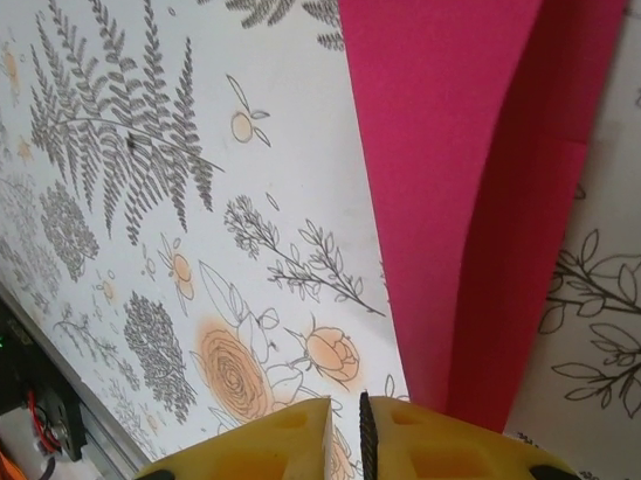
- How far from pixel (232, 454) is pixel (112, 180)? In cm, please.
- 15 cm.
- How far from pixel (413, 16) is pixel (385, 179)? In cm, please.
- 3 cm.
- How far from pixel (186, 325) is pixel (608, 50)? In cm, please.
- 16 cm.
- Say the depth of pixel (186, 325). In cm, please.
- 18 cm.
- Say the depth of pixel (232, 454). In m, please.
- 0.07 m.
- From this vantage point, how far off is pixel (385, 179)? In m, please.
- 0.09 m.
